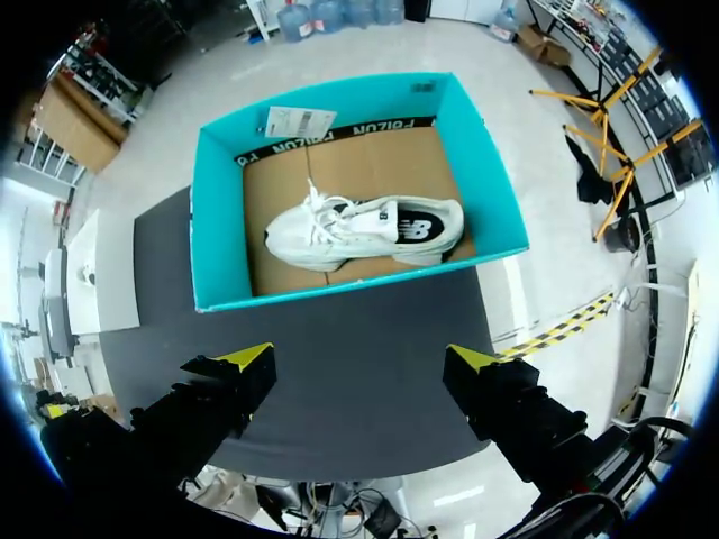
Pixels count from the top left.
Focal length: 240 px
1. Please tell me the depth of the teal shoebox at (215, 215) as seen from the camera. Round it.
31 centimeters
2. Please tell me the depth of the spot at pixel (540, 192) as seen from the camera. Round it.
114 centimeters
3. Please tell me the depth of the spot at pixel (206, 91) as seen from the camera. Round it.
55 centimeters
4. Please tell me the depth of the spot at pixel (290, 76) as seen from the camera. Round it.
53 centimeters
